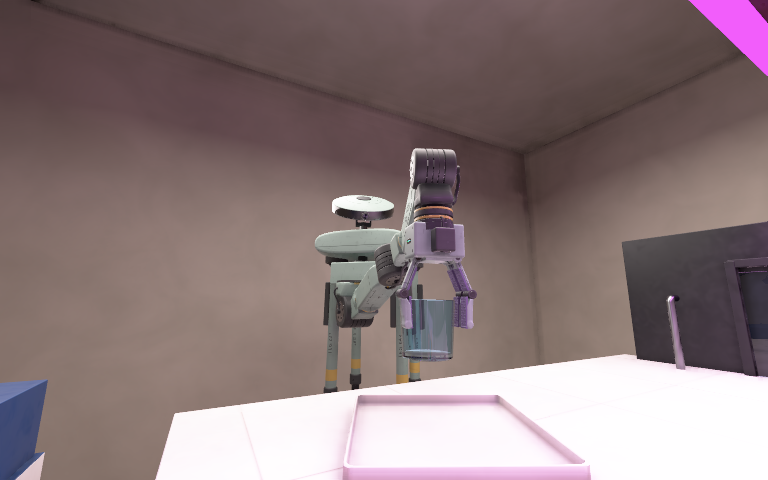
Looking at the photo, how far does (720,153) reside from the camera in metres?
2.123

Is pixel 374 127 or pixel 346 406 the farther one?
pixel 374 127

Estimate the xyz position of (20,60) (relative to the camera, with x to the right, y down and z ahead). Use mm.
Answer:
(-1872, -924, 1673)

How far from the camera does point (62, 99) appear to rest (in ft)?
5.670

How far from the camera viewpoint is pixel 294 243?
7.177 feet

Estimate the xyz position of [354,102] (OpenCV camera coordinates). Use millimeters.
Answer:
(-235, -1097, 2593)

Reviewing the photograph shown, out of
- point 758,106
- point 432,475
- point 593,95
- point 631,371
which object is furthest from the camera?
point 593,95

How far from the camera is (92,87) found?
5.900 ft

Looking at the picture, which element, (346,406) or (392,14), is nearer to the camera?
(346,406)

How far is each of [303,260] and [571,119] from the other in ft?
8.407

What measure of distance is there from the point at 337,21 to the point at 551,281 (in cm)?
277.0

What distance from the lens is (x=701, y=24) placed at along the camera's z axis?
1.857m

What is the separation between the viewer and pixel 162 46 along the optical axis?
6.556ft

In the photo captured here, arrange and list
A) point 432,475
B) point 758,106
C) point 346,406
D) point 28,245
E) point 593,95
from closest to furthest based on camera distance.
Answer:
point 432,475
point 346,406
point 28,245
point 758,106
point 593,95

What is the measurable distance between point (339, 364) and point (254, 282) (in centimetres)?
78.8

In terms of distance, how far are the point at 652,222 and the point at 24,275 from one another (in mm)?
3829

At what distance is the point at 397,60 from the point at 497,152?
1605mm

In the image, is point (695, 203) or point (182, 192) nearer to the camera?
point (182, 192)

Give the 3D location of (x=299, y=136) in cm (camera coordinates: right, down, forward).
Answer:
(-60.5, -74.1, 232.7)

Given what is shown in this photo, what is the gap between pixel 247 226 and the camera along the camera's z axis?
206.4 cm

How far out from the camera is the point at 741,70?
207.1 centimetres

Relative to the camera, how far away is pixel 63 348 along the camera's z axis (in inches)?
62.10

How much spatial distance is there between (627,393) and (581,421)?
0.253 metres
